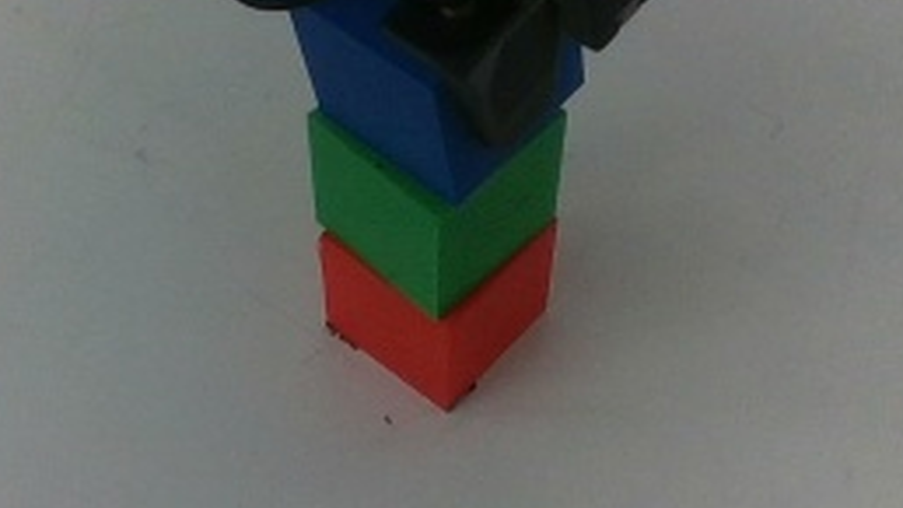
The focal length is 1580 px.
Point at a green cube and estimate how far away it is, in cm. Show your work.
Pixel: (432, 243)
Endpoints: (316, 215), (554, 215)
Size in the image = 554 − 316 = 238 px
Physical size ≈ 6.6 cm
Distance from the camera = focal length × physical size ÷ size in the image = 1580 × 6.6 ÷ 238 = 43.8 cm
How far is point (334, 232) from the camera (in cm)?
44.3
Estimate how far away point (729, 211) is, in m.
0.512
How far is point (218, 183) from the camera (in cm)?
52.4
